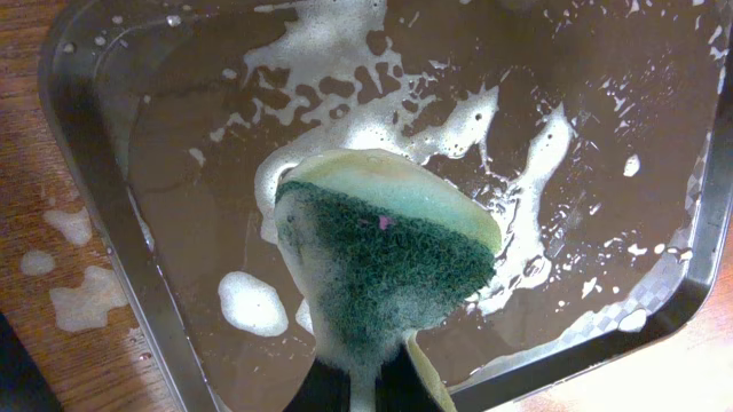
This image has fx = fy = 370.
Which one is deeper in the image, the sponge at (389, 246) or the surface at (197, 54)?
the surface at (197, 54)
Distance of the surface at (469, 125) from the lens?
roughly 21.7 cm
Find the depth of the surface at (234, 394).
roughly 22.9 cm
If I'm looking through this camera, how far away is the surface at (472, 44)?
roughly 20.2 cm
